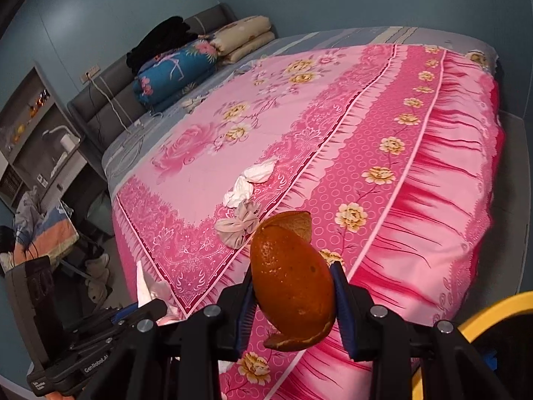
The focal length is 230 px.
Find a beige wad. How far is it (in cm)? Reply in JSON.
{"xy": [237, 225], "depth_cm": 36.2}
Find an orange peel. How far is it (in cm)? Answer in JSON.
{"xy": [295, 273], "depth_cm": 9.4}
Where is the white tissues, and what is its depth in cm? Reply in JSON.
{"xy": [250, 181], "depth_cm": 45.0}
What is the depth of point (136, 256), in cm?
45.3
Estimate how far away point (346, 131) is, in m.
0.464
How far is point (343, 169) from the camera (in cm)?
40.6
